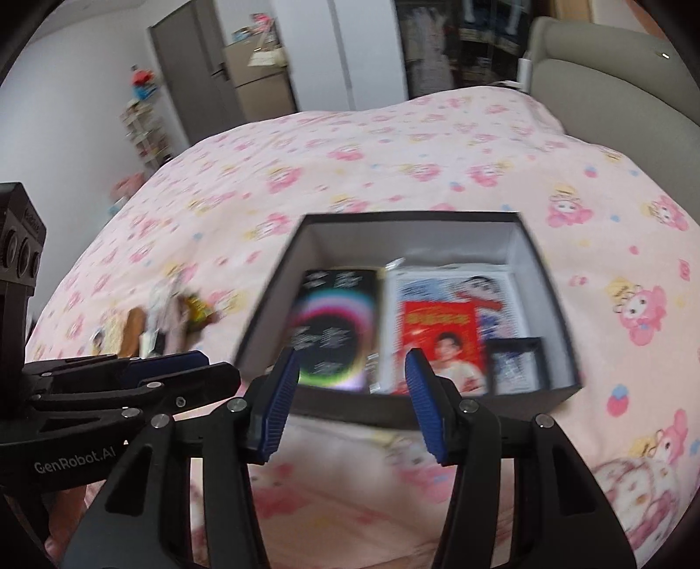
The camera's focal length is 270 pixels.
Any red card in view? yes
